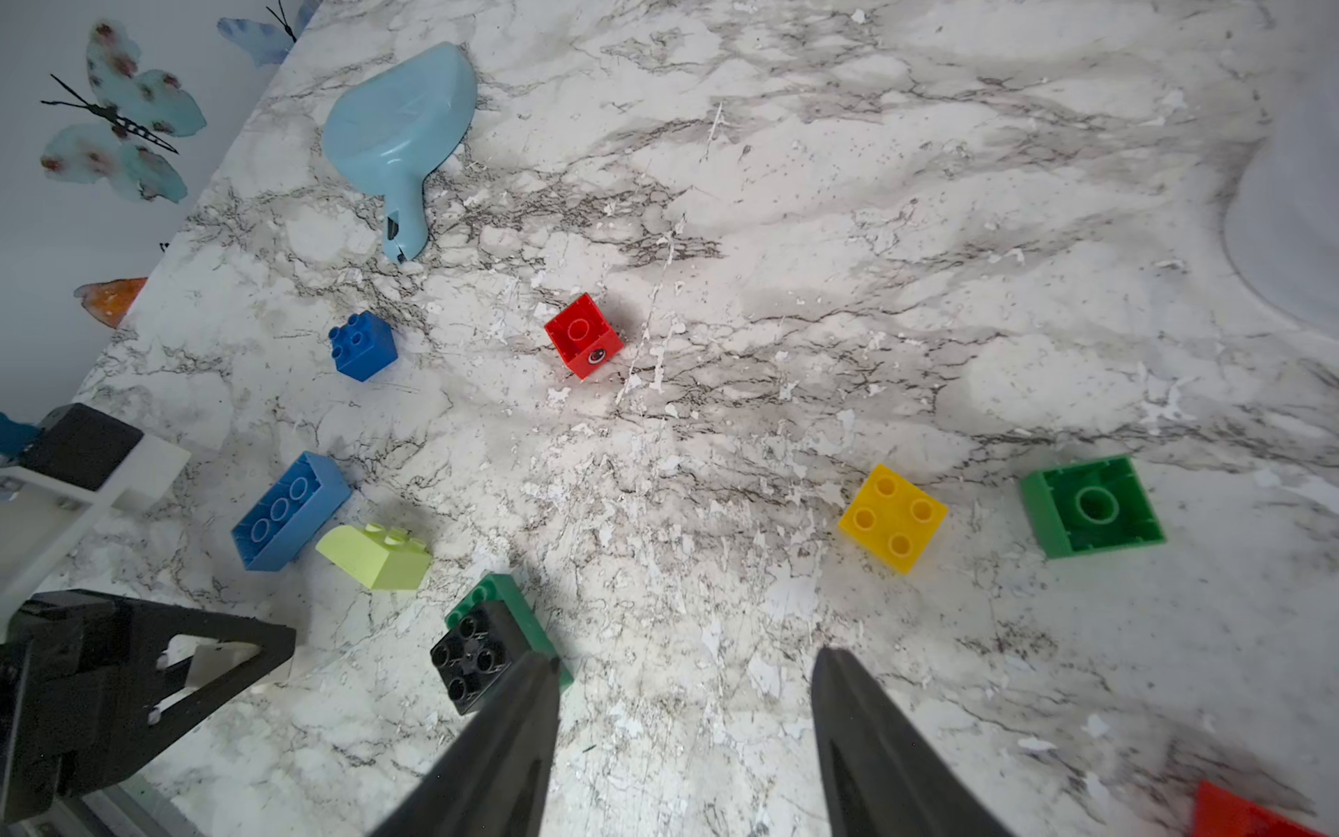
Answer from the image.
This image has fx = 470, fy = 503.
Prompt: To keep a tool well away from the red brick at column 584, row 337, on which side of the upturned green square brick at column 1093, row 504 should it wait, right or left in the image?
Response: right

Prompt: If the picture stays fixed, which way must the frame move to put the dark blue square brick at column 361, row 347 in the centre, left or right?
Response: left

